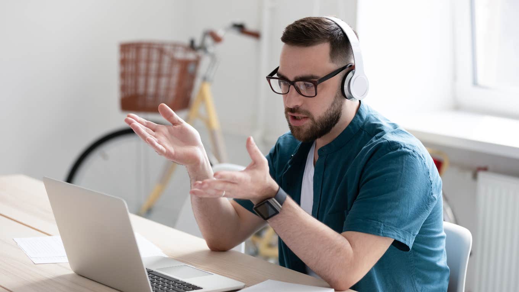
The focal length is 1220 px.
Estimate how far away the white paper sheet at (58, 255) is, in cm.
282.9
